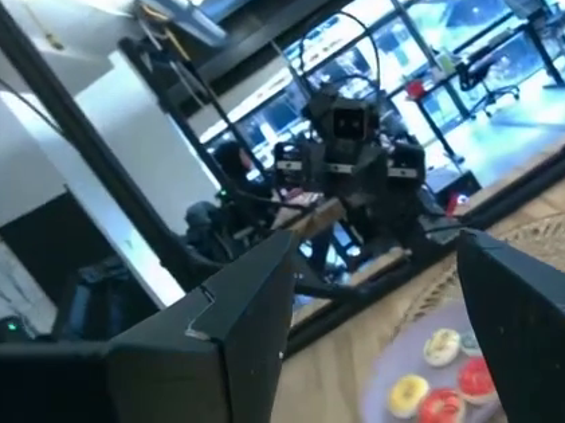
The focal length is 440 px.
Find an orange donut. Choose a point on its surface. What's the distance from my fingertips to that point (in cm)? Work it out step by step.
Where the fingertips would meet: pixel (386, 253), depth ~ 10.9 cm
Orange donut: pixel (443, 404), depth ~ 42.1 cm
Forward = object depth - fingertip depth = 42.1 - 10.9 = 31.2 cm
Right of the fingertips ~ 8.6 cm
Down from the fingertips ~ 20.1 cm
Straight-line distance = sqrt(forward**2 + right**2 + down**2) = sqrt(31.2**2 + 8.6**2 + 20.1**2) = 38.1 cm
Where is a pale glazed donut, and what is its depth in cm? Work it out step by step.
Location: (443, 343)
Edges: (424, 347), (458, 347)
Span in pixels = 458 - 424 = 34 px
Real span ~ 4.1 cm
Distance = focal length * real span / span in pixels = 440 * 4.1 / 34 = 53.1 cm
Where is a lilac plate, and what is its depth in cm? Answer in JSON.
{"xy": [401, 361], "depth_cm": 53.7}
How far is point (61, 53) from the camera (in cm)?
339.3
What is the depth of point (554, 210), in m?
0.670
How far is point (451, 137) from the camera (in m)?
4.361
